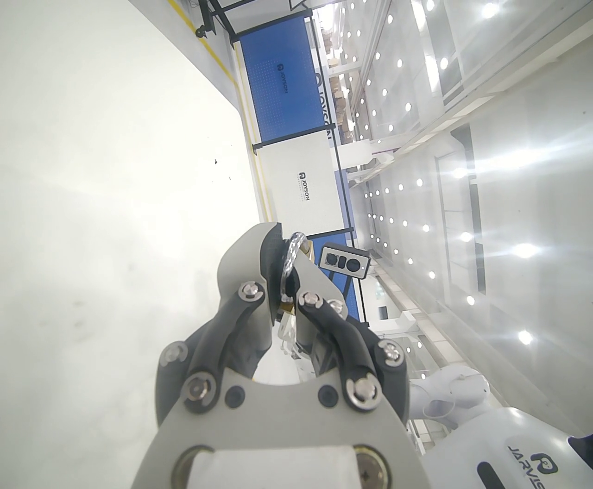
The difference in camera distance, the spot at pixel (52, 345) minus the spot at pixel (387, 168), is -608 centimetres.
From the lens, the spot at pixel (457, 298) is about 493 centimetres away.
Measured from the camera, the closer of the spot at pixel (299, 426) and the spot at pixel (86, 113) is the spot at pixel (299, 426).
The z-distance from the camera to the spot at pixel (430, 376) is 56 centimetres.
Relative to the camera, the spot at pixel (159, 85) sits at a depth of 33 centimetres.
